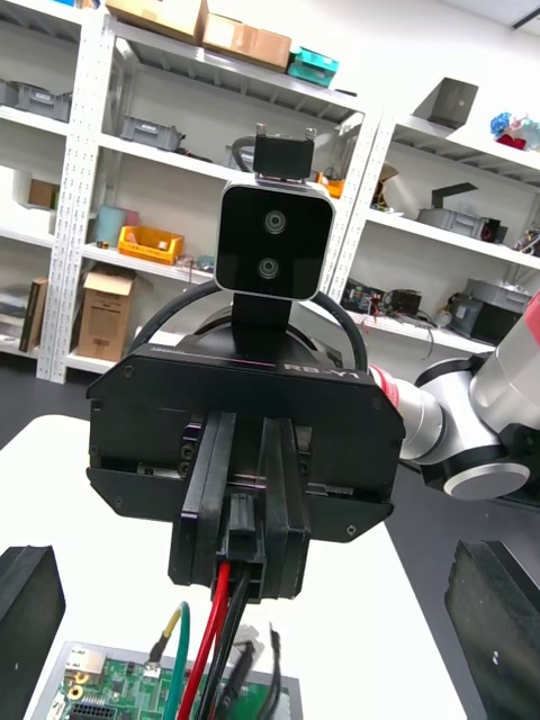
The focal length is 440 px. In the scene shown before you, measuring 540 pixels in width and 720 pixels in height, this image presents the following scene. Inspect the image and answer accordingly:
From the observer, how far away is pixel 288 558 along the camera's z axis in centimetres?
10.5

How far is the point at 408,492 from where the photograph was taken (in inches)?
95.16

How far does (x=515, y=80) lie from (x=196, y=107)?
77.56 inches

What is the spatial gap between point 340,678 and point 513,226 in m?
3.09

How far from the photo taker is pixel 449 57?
8.670 feet

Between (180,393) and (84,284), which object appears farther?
(84,284)

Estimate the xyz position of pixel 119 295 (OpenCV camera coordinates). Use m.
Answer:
(-0.827, -0.357, 2.491)

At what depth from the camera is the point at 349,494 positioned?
0.17 m

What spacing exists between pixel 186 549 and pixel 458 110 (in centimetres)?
268.4

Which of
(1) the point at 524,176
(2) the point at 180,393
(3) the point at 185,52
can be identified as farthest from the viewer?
(1) the point at 524,176

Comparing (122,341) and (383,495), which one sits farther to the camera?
(122,341)

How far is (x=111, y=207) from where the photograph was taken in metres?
2.57

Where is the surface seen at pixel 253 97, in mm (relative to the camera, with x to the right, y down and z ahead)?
(-77, -1596, 2673)

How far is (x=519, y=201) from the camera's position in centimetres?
285.6

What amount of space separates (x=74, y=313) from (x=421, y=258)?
2.26 meters

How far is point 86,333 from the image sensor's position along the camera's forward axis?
2539mm

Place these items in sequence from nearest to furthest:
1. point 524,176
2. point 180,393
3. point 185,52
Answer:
point 180,393, point 185,52, point 524,176

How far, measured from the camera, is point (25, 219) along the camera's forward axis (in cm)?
241.6

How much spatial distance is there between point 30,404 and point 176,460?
2311 millimetres

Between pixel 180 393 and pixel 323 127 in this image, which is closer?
pixel 180 393

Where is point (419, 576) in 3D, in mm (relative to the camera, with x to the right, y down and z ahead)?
(620, 887, 1777)

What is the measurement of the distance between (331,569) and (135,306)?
2.38m

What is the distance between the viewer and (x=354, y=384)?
0.16 m
